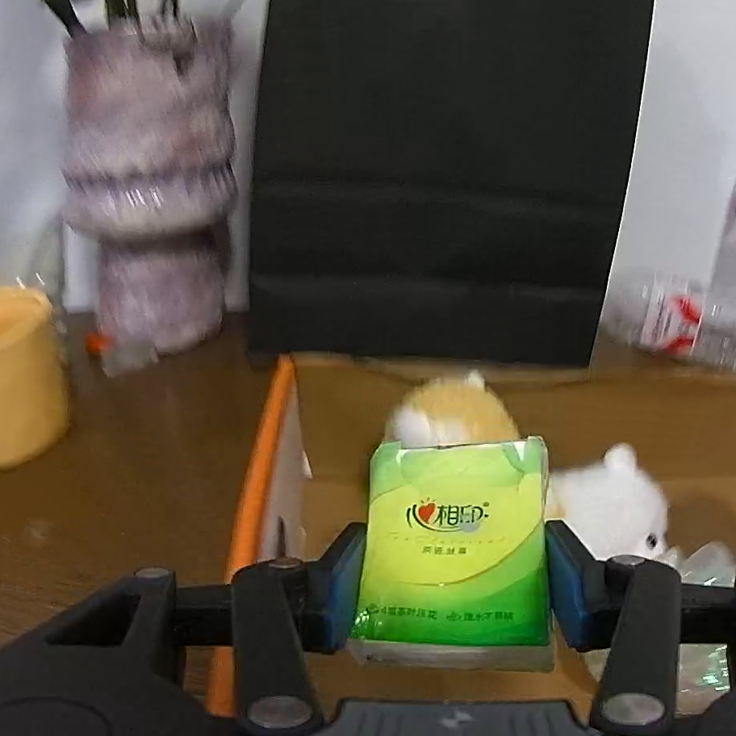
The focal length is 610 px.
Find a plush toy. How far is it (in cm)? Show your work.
Position in the image: (442, 412)
Edge pixels: (391, 413), (503, 405)
Size in pixels = √((503 − 391)² + (413 − 405)²) = 112 px
Actual size ≈ 4.8 cm
Depth = focal length × actual size / size in pixels = 610 × 4.8 / 112 = 26.1 cm
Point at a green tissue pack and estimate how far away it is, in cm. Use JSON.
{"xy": [455, 562], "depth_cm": 13.8}
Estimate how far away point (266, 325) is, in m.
0.395
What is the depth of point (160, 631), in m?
0.075
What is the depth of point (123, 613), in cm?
8.3
